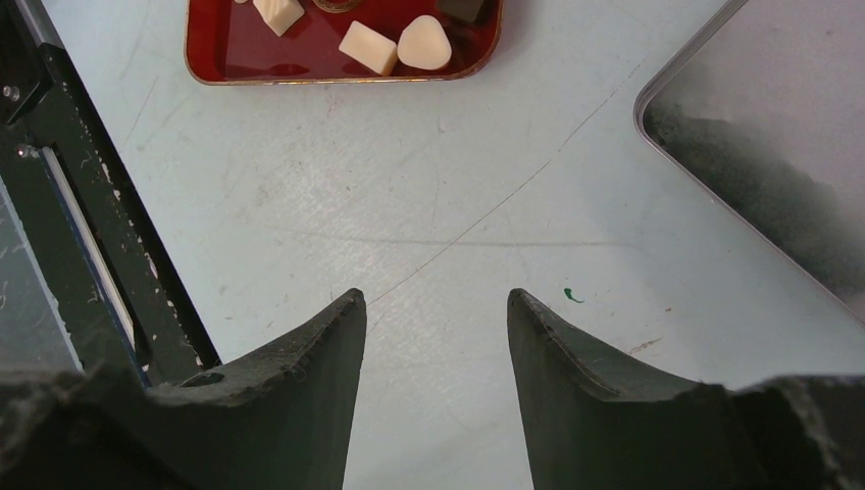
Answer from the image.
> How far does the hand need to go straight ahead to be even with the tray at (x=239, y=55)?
Around 24.4 cm to go.
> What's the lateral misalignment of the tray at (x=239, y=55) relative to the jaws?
Something like 15.0 cm to the left.
